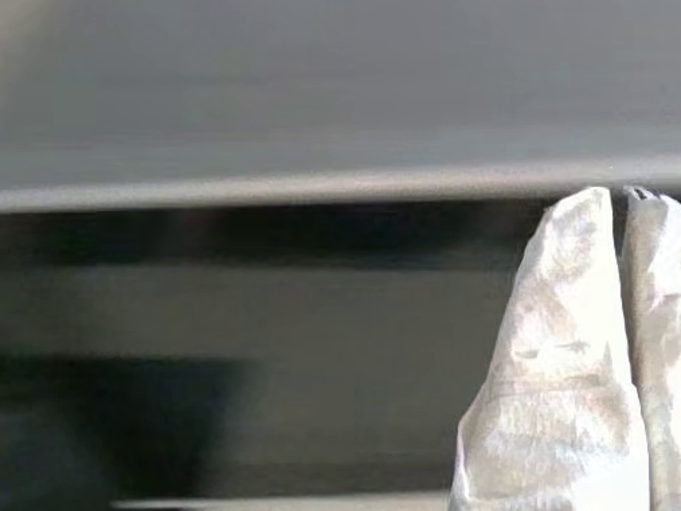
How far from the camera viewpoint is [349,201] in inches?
12.90

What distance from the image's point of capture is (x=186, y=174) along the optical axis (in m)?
0.34

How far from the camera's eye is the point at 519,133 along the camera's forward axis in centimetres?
31.7

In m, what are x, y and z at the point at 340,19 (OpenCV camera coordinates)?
(0.001, -0.103, 0.388)

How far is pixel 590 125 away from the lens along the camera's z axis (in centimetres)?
31.1

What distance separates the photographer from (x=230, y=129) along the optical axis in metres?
0.35

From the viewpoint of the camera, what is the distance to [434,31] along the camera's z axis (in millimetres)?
368

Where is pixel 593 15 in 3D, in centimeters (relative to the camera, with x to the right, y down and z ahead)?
(10.6, -10.2, 35.5)

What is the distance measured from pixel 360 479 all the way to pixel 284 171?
23.6 centimetres

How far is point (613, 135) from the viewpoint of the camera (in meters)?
0.30

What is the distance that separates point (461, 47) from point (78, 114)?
0.16 m

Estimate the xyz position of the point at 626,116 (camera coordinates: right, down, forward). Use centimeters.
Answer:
(10.6, -5.2, 31.0)

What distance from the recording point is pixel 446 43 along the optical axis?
362 mm

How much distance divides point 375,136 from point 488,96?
0.05 metres

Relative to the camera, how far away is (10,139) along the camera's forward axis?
0.38 metres

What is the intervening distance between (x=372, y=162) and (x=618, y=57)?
0.11 metres
